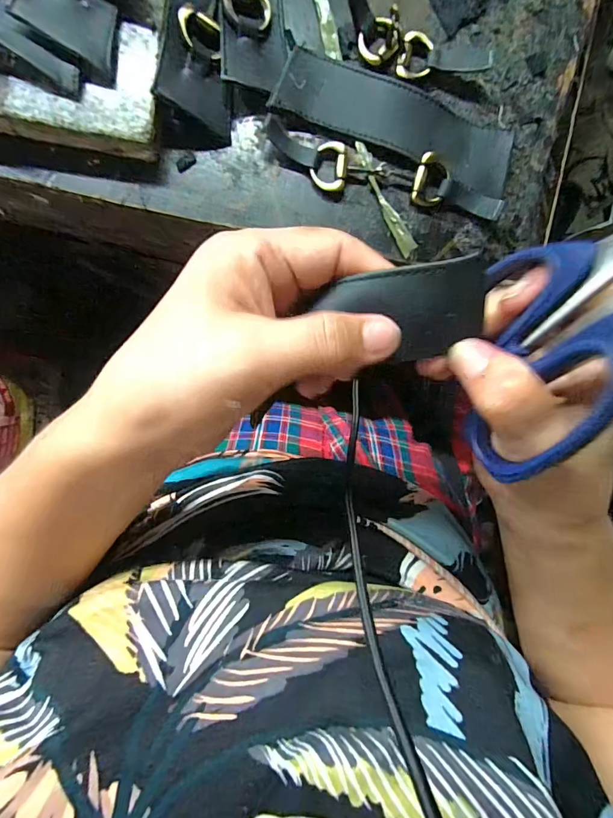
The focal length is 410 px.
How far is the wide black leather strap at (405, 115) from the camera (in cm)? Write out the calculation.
Edge pixels: (282, 71), (507, 166)
Physical size ≈ 13.2 cm
Size in pixels = √((507 - 282)² + (166 - 71)²) = 244 px
Distance = focal length × physical size / size in pixels = 410 × 13.2 / 244 = 22.2 cm
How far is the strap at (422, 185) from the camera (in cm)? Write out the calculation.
Edge pixels: (272, 146), (504, 202)
Physical size ≈ 12.7 cm
Size in pixels = √((504 - 272)² + (202 - 146)²) = 239 px
Distance = focal length × physical size / size in pixels = 410 × 12.7 / 239 = 21.8 cm
